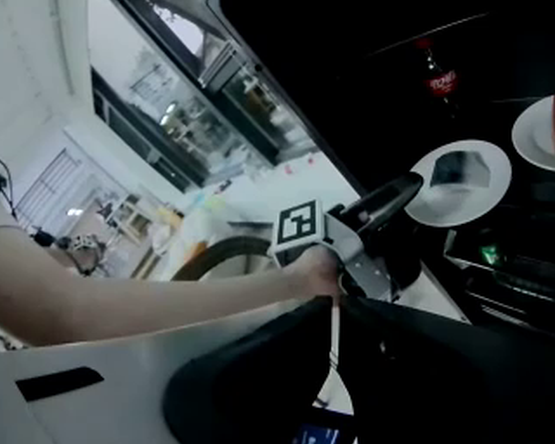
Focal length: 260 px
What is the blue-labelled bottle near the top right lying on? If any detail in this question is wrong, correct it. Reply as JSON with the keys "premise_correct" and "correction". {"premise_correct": false, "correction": "The bottle near the top right has a red label, not a blue one; it is on a dark surface."}
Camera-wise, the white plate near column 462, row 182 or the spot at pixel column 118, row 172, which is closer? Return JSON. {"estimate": "white plate near column 462, row 182"}
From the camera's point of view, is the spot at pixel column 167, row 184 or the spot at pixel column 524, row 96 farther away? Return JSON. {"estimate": "spot at pixel column 167, row 184"}
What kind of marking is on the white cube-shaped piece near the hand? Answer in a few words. A black-and-white square marker pattern
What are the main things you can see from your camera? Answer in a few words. Plates, a bottle, an arm, a marker cube, windows
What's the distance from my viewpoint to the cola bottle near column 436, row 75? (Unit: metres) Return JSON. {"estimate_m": 0.299}
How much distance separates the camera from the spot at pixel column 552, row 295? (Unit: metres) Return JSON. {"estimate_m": 0.469}
